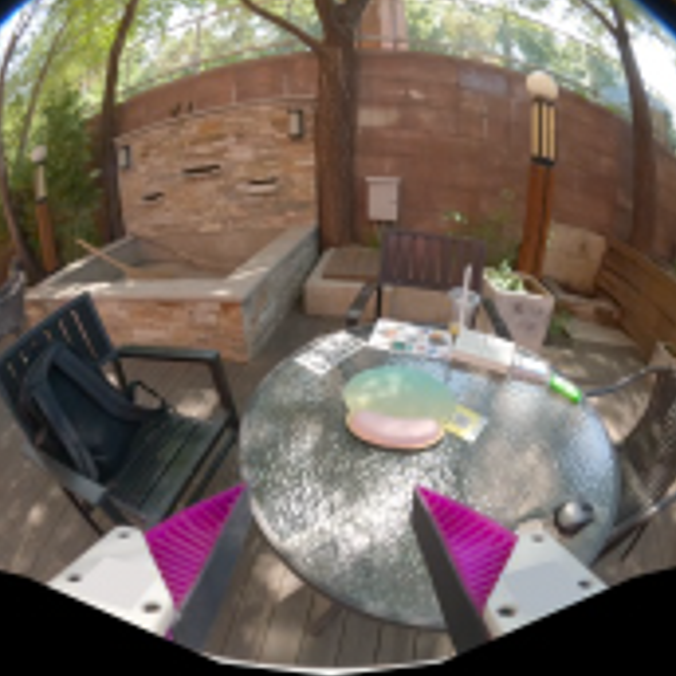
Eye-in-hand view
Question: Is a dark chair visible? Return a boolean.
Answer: True

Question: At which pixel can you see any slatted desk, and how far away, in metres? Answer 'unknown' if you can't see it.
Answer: unknown

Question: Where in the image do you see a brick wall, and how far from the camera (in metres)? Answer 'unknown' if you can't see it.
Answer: x=402, y=143, 3.1 meters

